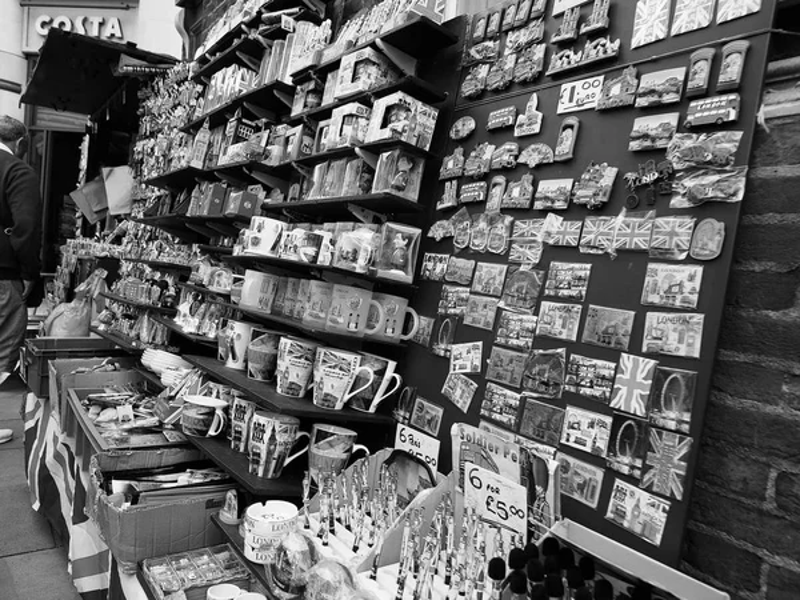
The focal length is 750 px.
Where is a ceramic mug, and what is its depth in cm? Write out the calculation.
Position in the image: (274, 443)
Edges: (262, 476), (283, 415)
Apparent span = √((283 − 262)² + (476 − 415)²) = 65 px
Physical span ≈ 12.1 cm
Distance from the camera = focal length × physical span / apparent span = 750 × 12.1 / 65 = 139.6 cm
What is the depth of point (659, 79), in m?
1.055
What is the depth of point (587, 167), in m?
1.130
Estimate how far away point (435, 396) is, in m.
1.341
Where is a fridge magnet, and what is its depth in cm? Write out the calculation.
Position in the image: (708, 187)
Edges: (672, 194), (744, 180)
Apparent span = √((744 − 672)² + (194 − 180)²) = 73 px
Physical span ≈ 9.7 cm
Distance from the camera = focal length × physical span / apparent span = 750 × 9.7 / 73 = 99.7 cm
